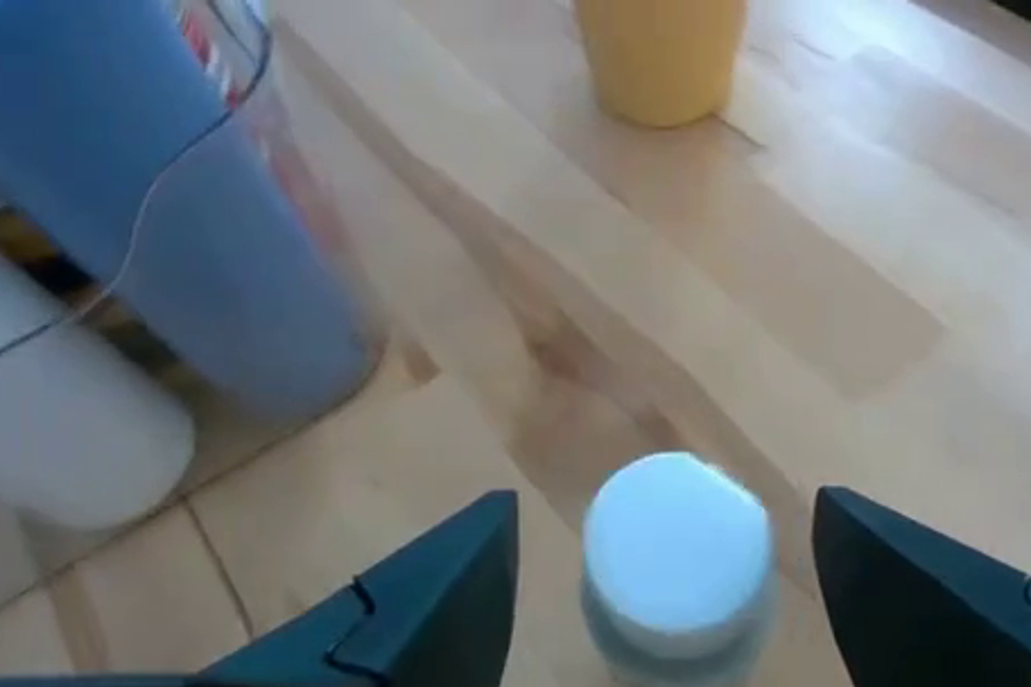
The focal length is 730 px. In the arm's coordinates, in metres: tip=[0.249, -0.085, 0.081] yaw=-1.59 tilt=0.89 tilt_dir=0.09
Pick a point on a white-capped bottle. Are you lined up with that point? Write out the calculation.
White-capped bottle: at (674, 577)
Going straight down, the gripper lands at: (685, 526)
Gap right in the picture ≈ -0.001 m
Gap up in the picture ≈ -0.009 m
Picture right, in the arm's axes = (cos(yaw), sin(yaw)) = (cos(-1.59), sin(-1.59)) = (-0.019, -1.000)
Picture up, in the arm's axes = (-sin(yaw), cos(yaw)) = (1.000, -0.019)
Move = gap right × picture right + gap up × picture up = -0.001 × (-0.019, -1.000) + (-0.009) × (1.000, -0.019) = (-0.009, 0.001) m
Goal = tip + move = (0.249, -0.085) + (-0.009, 0.001) = (0.240, -0.084) m
Length of the move = √((-0.009)² + 0.001²) = 0.009 m
Lined up (within 0.02 m)? 0.009 < 0.02, so yes
